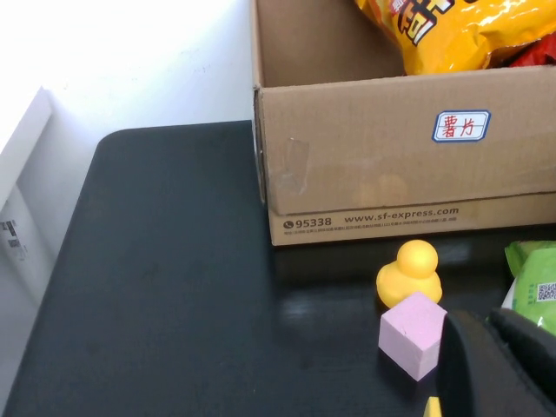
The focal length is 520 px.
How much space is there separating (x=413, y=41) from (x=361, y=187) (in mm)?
112

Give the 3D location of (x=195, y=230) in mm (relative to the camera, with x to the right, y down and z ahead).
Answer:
(-71, 13, 468)

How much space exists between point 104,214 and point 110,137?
141 mm

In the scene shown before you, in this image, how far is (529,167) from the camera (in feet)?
1.307

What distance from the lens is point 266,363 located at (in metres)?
0.359

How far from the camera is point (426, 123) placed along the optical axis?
36.6cm

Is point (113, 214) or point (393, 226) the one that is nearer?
point (393, 226)

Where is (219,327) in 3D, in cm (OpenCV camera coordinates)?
(-4.1, 8.2, 38.4)

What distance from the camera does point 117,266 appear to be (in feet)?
1.444

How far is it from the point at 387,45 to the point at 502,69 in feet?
0.703

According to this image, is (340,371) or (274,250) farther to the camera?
(274,250)

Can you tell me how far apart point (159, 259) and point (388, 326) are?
0.201 meters

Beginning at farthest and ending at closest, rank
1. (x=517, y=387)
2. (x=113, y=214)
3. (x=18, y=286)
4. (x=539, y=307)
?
(x=18, y=286) > (x=113, y=214) > (x=539, y=307) > (x=517, y=387)

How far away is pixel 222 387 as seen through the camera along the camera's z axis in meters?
0.347

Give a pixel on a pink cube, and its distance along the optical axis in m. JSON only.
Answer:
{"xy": [413, 334], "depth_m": 0.333}

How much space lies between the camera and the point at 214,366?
0.359 meters

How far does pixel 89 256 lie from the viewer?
0.451m

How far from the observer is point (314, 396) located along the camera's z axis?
0.338 m
